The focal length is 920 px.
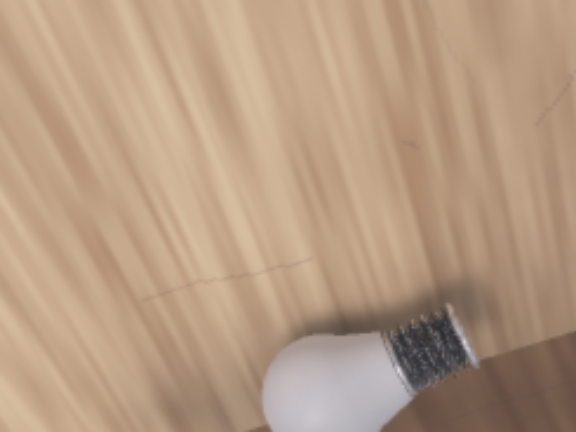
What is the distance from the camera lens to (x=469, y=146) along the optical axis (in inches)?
5.74

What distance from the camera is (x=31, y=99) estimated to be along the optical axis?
13.1cm

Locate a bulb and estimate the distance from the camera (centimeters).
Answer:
(358, 383), 14.7 centimeters

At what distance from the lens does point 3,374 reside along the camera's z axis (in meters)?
0.158

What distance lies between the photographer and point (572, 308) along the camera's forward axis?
16.7 centimetres

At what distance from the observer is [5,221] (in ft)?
0.462

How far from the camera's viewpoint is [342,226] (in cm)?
15.0

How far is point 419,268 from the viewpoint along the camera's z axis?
0.516 ft

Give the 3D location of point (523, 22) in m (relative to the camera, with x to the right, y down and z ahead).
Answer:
(0.033, -0.027, 0.136)

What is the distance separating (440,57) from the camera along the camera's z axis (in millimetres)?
137
